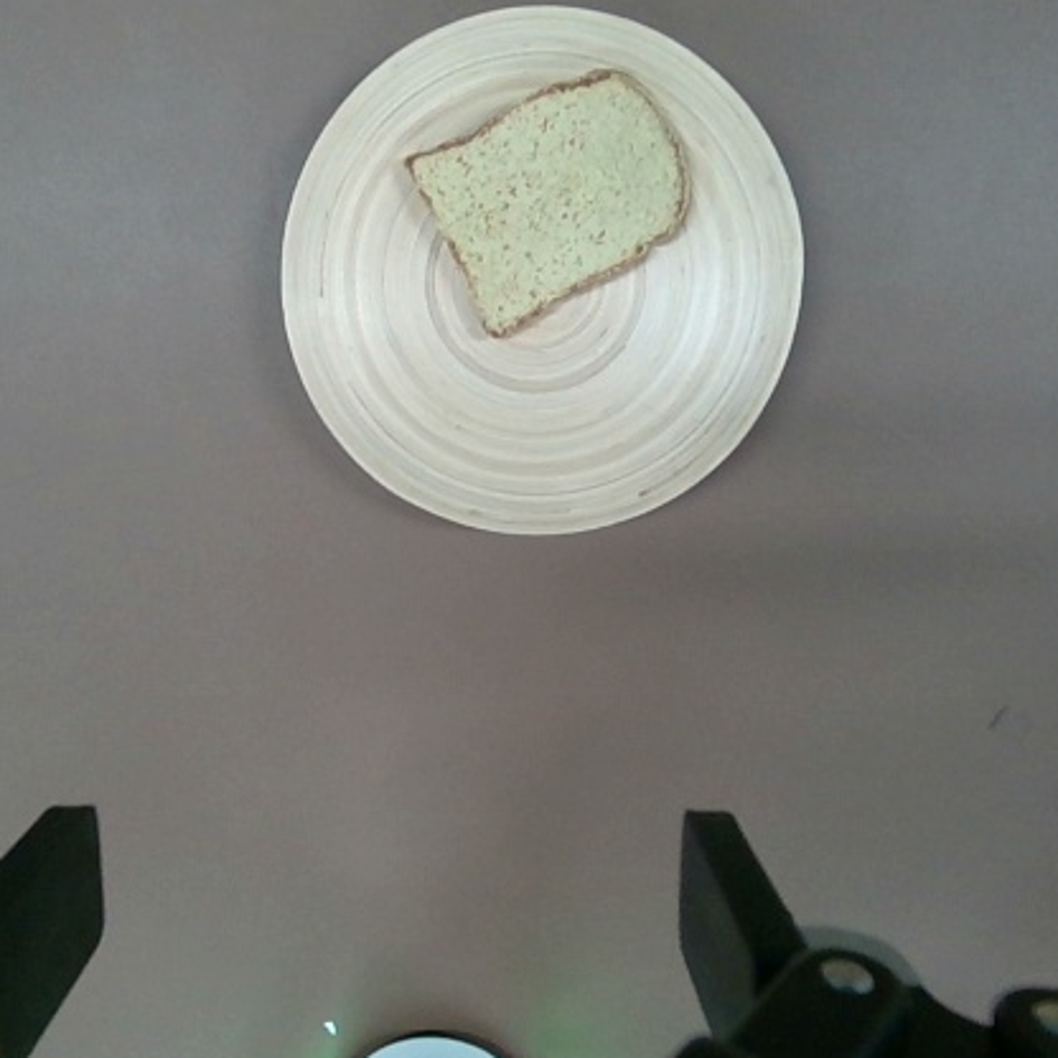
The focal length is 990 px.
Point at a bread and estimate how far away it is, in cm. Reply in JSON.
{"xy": [565, 186], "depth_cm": 56.6}
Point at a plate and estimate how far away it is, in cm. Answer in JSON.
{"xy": [573, 423], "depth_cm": 61.1}
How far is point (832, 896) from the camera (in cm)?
68.7
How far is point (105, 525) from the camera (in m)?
0.656
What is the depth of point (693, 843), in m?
0.143
